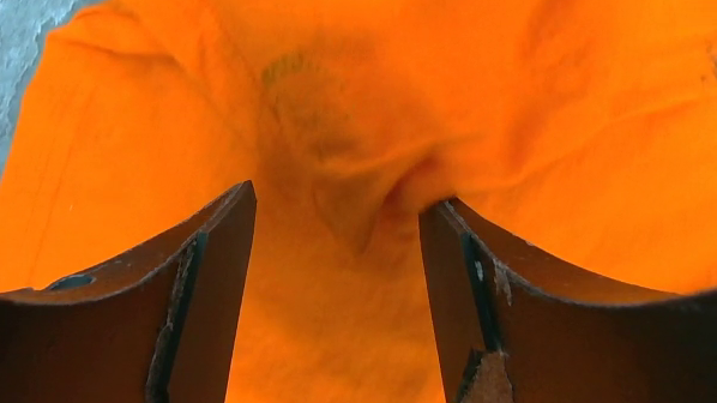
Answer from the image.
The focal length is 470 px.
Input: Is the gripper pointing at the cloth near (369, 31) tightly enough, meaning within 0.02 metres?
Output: No.
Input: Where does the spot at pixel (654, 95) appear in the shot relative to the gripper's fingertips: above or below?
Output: Above.
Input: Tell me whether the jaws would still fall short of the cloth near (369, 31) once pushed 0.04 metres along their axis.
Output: No.
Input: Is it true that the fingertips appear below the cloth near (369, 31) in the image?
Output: Yes.
